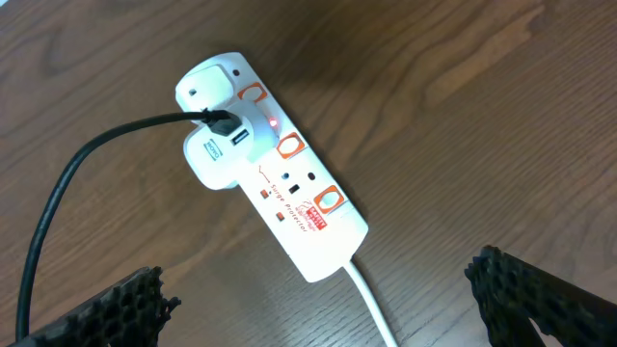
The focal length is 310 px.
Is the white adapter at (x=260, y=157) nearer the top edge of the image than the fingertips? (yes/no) Yes.
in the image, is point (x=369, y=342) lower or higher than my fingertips Point (x=369, y=342) is lower in the image.
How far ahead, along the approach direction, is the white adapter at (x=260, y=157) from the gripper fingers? It's 14.9 cm.
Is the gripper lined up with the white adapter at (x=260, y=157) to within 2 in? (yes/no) Yes
